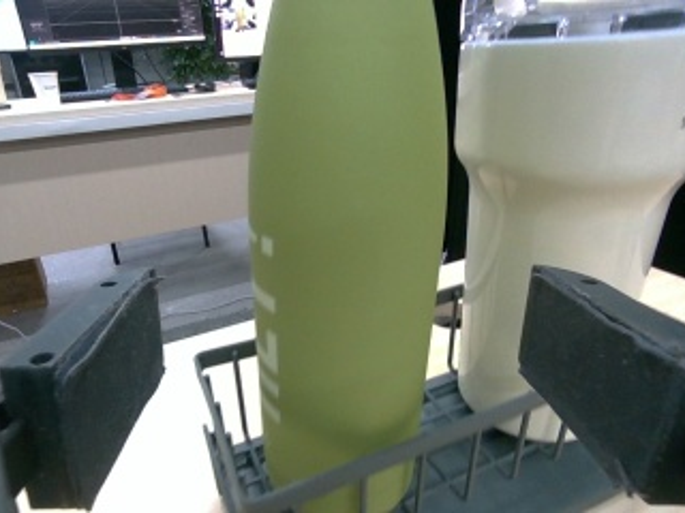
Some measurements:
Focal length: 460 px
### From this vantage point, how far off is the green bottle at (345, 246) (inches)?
5.5 in

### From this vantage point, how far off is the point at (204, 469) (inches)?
11.4 in

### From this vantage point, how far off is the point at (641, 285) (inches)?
8.6 in

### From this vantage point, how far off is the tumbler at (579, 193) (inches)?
7.2 in

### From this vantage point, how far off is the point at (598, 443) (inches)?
3.2 in

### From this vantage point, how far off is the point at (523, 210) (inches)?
7.9 in

